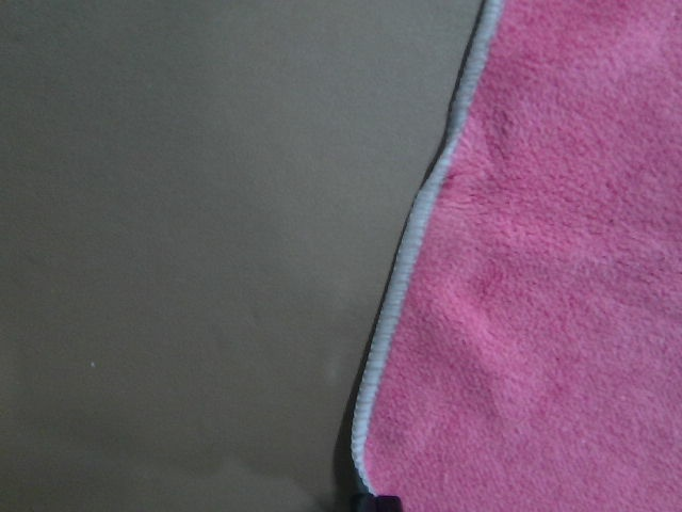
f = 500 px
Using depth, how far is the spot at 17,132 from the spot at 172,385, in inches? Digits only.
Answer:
3.6
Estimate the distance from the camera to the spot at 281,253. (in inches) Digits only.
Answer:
6.3
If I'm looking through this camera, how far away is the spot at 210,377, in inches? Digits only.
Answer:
6.3
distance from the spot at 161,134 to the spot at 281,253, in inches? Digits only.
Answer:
2.1
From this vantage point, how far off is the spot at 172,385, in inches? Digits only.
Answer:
6.3
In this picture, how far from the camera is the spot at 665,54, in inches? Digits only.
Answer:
6.6
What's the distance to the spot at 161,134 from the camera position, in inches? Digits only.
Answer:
6.1
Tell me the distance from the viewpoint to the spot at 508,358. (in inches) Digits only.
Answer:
6.6
